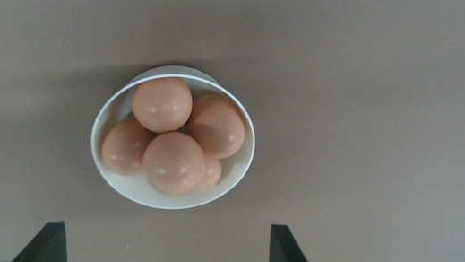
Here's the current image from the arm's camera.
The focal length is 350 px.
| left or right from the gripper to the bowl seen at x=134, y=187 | Left |
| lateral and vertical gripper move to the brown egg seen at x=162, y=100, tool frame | 0.9 cm left, then 5.6 cm up |
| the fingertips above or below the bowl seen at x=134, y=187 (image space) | Below |
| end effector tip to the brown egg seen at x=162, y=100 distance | 9.0 cm |
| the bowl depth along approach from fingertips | 11.1 cm |
